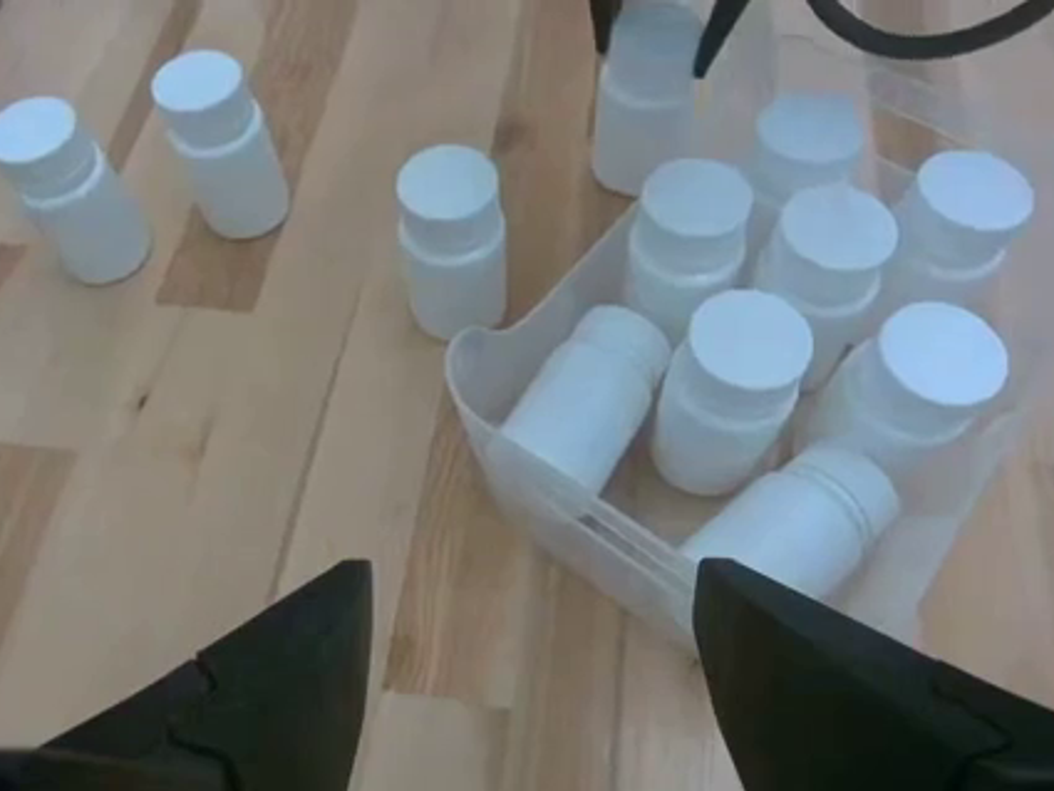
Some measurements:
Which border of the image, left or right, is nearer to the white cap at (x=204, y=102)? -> left
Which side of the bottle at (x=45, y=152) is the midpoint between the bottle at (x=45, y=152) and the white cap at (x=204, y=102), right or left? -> right
